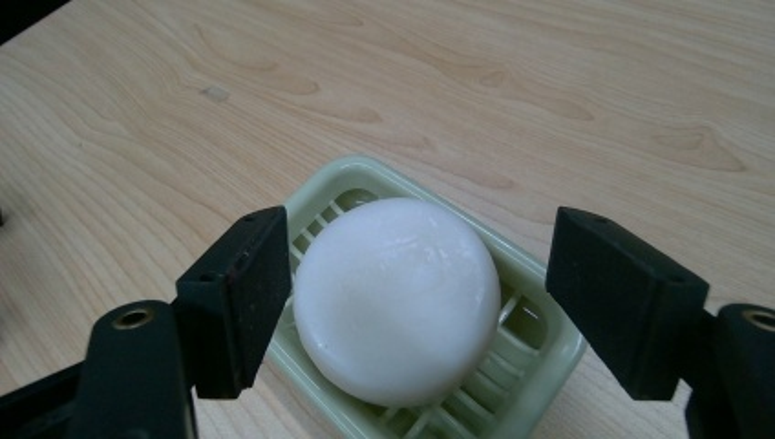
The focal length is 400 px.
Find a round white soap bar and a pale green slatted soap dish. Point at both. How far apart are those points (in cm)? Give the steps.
Round white soap bar: at (397, 289), depth ≈ 12.0 cm
Pale green slatted soap dish: at (494, 406), depth ≈ 12.7 cm
Difference in the image plane ≈ 5.0 cm
Depth difference = 12.7 − 12.0 = 0.7 cm
Straight-line distance = √(difference in the image plane² + depth difference²) = √(5.0² + 0.7²) = 5.0 cm
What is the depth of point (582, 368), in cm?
14.7
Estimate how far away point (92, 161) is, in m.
0.247
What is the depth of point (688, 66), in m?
0.210
